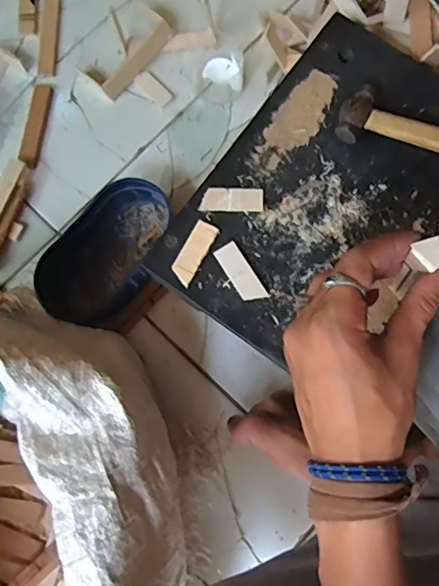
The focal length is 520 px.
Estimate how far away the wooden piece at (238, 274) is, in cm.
41.6
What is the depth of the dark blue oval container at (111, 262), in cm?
53.7
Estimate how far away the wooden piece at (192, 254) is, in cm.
41.7
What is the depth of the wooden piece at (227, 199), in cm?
42.5
